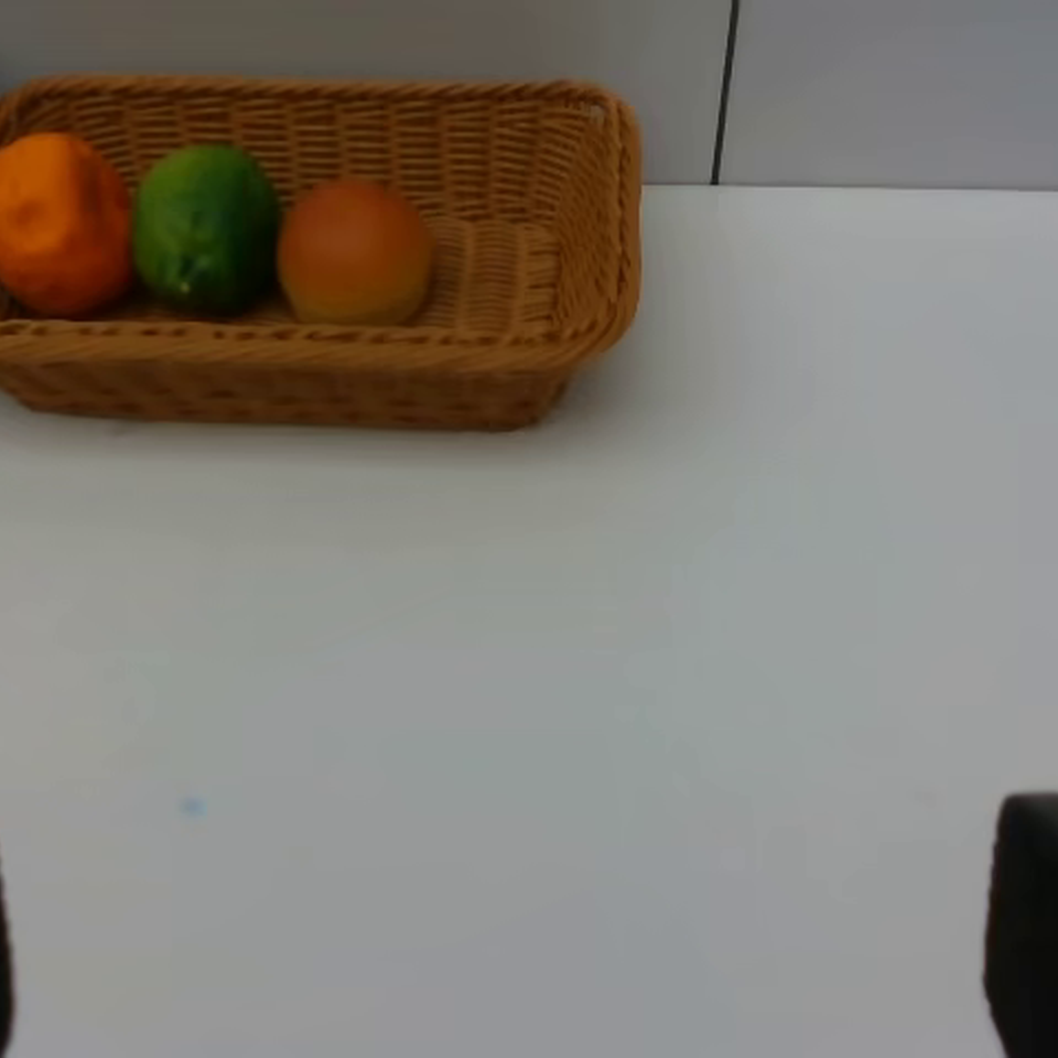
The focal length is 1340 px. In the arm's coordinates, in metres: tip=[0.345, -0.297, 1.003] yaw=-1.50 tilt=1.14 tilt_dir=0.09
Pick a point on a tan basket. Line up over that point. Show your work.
Tan basket: pixel (298, 373)
Where the gripper would land: below the picture
Gap right in the picture ≈ -0.062 m
Gap up in the picture ≈ 0.334 m
Picture right, in the arm's axes = (cos(yaw), sin(yaw)) = (cos(-1.50), sin(-1.50)) = (0.071, -0.997)
Picture up, in the arm's axes = (-sin(yaw), cos(yaw)) = (0.997, 0.071)
Move = gap right × picture right + gap up × picture up = -0.062 × (0.071, -0.997) + 0.334 × (0.997, 0.071) = (0.329, 0.086) m
New position = tip + move = (0.345, -0.297) + (0.329, 0.086) = (0.674, -0.211) m
Length of the move = √(0.329² + 0.086²) = 0.340 m
Lined up to begin with (within 0.02 m)? 0.340 ≥ 0.02, so no
